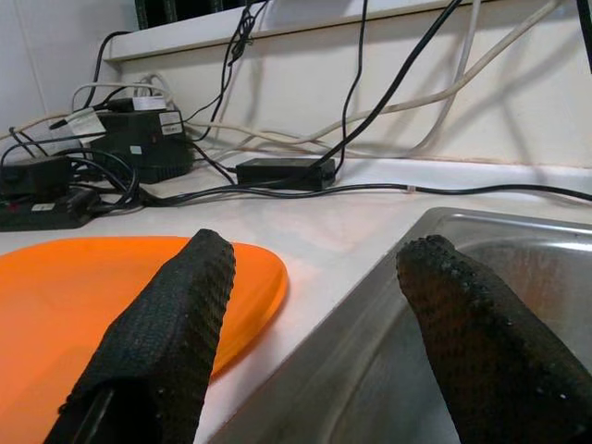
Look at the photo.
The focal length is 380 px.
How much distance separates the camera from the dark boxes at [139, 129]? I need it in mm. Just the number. 573
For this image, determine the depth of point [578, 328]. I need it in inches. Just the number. 12.3
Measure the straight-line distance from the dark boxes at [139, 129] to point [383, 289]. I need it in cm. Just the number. 48.0
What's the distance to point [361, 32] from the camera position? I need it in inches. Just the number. 17.0
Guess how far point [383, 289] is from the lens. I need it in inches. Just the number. 10.0
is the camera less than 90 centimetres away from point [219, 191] yes
